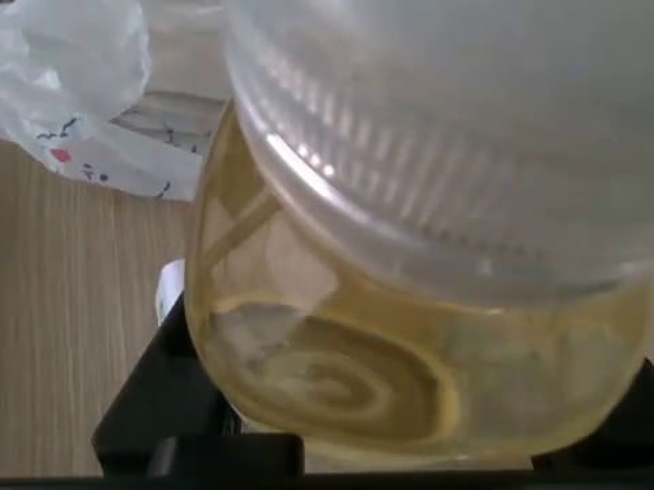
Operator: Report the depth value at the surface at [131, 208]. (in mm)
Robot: roughly 364 mm
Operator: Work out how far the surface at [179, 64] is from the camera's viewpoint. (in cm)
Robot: roughly 41.1 cm
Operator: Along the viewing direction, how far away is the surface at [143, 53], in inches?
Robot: roughly 13.4 in
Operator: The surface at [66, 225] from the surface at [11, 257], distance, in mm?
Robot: roughly 43 mm
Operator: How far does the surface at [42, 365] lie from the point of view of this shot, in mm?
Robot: roughly 281 mm
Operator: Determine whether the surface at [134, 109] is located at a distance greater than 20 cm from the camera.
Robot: yes
